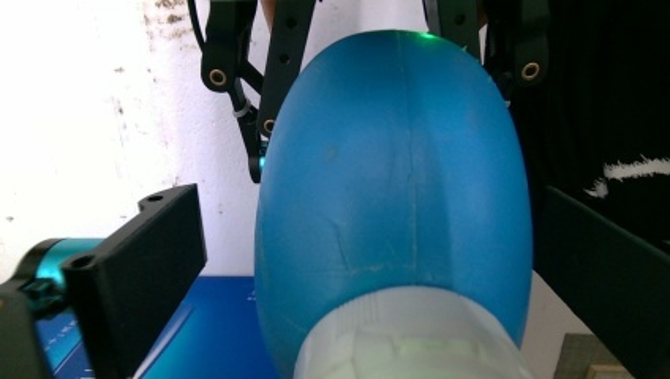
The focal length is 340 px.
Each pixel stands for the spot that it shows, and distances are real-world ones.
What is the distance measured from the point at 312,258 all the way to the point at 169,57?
10.11 inches

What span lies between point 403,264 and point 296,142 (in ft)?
0.14

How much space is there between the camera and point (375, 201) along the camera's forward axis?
0.06m

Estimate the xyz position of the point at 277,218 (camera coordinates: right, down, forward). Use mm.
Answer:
(-14, 7, 82)

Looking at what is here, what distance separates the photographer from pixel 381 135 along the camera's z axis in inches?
2.53

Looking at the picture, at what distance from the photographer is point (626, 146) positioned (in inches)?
12.77

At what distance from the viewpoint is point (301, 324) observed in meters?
0.08

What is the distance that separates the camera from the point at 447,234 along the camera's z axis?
0.06 metres

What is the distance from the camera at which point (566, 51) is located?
31.6cm

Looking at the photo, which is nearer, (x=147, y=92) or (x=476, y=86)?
(x=476, y=86)

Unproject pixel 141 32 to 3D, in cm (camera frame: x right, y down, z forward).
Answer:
(-14.9, -12.1, 26.2)

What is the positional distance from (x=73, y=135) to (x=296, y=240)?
0.981ft

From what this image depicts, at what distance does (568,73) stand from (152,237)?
0.38 meters

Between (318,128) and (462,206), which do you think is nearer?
(462,206)

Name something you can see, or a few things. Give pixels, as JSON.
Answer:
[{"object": "white cap", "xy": [411, 345]}]

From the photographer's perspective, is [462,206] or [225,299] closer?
[462,206]

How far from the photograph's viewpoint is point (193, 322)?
25.8 centimetres

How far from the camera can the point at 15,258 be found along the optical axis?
316mm
